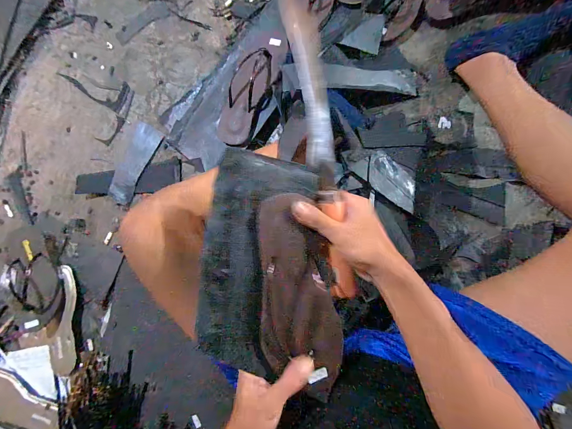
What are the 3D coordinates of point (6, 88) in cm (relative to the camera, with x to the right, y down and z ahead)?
(-73.1, -32.9, 72.0)

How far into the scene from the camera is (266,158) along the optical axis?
12.35 inches

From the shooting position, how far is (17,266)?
62.4cm

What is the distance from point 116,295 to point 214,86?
1.790 feet

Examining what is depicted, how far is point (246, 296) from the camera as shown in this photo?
31.6 cm

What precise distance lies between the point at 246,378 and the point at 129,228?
541 millimetres

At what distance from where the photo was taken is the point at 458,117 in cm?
52.8

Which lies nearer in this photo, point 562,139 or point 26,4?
point 562,139

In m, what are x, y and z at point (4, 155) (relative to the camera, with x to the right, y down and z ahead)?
(-0.724, -0.152, 0.707)

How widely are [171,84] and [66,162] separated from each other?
33.7 centimetres

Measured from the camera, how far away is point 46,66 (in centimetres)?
70.5

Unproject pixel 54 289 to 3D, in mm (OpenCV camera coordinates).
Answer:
(-542, 176, 644)

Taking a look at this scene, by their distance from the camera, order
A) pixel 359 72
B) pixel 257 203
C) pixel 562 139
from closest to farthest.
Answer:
1. pixel 257 203
2. pixel 562 139
3. pixel 359 72

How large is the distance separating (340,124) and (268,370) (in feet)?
1.375

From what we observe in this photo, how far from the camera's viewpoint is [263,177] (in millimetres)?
315

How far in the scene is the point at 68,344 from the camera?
625 millimetres

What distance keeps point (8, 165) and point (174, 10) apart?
0.579 metres

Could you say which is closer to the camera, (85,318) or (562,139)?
(562,139)

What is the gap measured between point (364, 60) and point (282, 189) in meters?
0.403

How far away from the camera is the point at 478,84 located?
50.1 cm

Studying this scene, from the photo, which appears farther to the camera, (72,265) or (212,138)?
(72,265)

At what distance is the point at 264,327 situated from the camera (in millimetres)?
317

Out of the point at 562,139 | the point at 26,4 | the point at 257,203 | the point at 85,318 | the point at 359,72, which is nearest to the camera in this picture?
the point at 257,203
